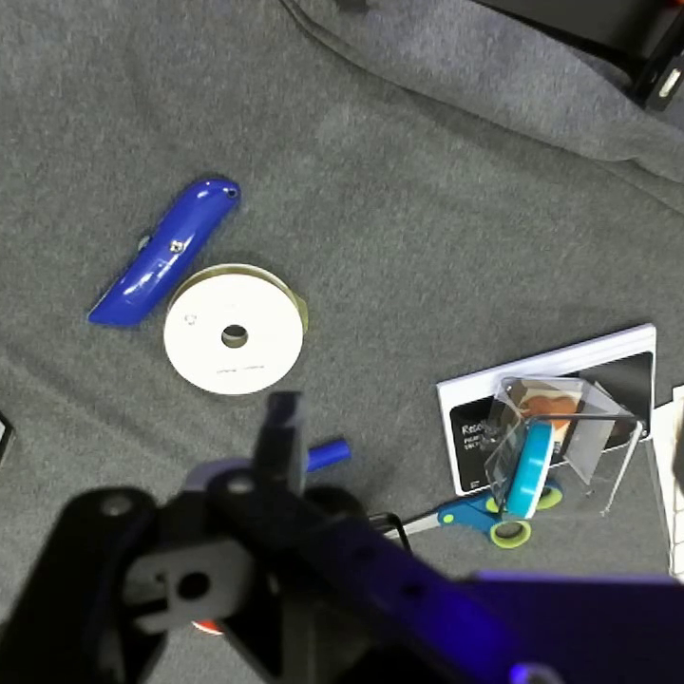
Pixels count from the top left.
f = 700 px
The blue cutter located at [169, 253] — how wide is it in reality, in mm?
Answer: Something like 33 mm.
Guess the length of the blue cutter located at [169, 253]. I need it in mm.
Answer: I make the blue cutter located at [169, 253] about 136 mm.
